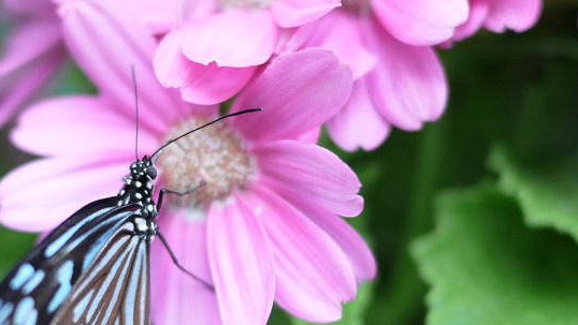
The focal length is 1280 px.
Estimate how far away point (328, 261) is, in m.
0.160
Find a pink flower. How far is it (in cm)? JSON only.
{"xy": [229, 197], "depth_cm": 17.3}
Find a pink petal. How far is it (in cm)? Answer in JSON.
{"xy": [186, 300], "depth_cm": 16.9}
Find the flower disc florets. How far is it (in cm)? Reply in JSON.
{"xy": [205, 163], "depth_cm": 17.4}
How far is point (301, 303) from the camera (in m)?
0.159
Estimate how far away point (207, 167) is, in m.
0.174
